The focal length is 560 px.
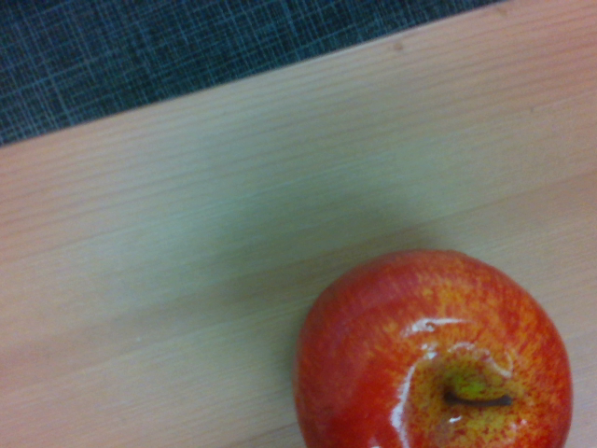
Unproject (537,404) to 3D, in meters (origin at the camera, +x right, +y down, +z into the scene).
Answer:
(0.054, 0.043, 0.131)

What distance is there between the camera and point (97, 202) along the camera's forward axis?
0.170 metres

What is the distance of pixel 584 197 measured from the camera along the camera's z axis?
7.11 inches

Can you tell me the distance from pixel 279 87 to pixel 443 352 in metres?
0.093

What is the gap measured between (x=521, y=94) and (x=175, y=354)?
13.4cm

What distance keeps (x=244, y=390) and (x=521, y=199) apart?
0.348ft

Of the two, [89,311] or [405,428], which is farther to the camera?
[89,311]

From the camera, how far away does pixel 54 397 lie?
6.88 inches

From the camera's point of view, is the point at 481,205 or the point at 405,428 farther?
the point at 481,205

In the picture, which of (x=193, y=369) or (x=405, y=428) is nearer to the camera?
(x=405, y=428)

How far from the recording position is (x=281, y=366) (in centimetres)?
17.9

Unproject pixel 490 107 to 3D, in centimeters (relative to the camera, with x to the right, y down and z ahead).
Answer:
(5.9, -3.4, 17.6)

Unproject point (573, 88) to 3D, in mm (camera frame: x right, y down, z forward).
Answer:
(84, -40, 176)

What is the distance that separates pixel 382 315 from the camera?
5.19 inches

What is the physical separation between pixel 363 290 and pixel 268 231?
4.7 centimetres

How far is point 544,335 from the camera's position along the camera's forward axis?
135 mm

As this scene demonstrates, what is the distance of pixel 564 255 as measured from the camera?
181 millimetres

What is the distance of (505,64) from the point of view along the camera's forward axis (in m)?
0.175

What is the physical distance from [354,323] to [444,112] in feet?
0.254

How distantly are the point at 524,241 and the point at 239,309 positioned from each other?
9.3cm

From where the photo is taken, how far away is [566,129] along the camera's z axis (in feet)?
0.582
